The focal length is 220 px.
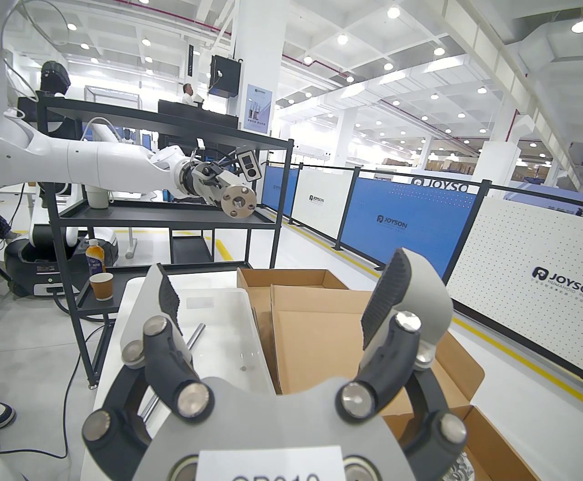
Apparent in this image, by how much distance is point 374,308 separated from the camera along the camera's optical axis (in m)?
0.10

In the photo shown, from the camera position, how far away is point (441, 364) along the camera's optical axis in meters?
0.36

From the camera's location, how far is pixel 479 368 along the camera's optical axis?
322 mm

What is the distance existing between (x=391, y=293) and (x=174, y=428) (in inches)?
3.23

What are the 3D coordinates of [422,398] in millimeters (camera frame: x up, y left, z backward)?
(-53, -44, -66)

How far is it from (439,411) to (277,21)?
301.5 cm

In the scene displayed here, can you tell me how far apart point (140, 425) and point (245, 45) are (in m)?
2.81

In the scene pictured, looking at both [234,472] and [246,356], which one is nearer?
[234,472]

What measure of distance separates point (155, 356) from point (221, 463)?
3.7 centimetres

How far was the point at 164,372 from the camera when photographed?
0.204 feet

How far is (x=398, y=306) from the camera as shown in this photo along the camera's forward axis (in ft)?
0.26

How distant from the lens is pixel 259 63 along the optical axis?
2183mm

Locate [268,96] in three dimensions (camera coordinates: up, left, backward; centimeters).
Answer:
(148.1, 17.5, -232.3)

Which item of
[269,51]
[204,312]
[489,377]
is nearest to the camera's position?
[204,312]

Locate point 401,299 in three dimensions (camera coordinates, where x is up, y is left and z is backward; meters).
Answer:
(-0.024, -0.042, -0.078)

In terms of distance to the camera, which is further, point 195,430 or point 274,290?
point 274,290

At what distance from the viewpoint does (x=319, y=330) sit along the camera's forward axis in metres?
0.39

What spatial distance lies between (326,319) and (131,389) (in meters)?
0.39

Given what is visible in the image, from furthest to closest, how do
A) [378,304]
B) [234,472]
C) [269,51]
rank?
[269,51], [378,304], [234,472]

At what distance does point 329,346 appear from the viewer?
0.36 m

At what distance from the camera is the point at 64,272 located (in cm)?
66.3

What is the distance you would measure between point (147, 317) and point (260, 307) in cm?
49.3
